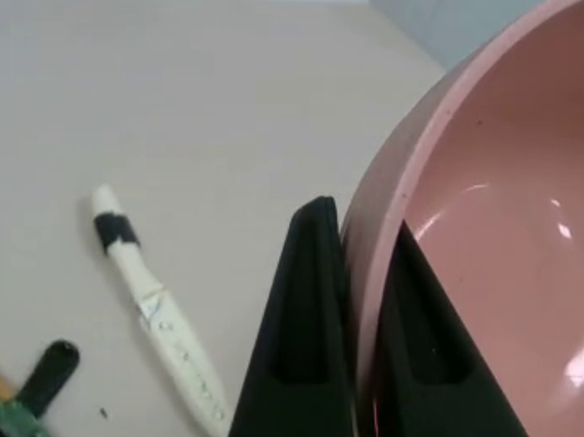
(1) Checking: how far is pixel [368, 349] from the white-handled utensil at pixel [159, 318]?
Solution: 265 mm
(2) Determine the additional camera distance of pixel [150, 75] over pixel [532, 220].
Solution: 380 mm
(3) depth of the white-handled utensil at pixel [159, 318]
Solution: 333 mm
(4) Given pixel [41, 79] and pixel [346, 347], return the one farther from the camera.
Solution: pixel [41, 79]
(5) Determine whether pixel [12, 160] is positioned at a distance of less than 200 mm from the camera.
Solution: no
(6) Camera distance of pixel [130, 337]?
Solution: 328 mm
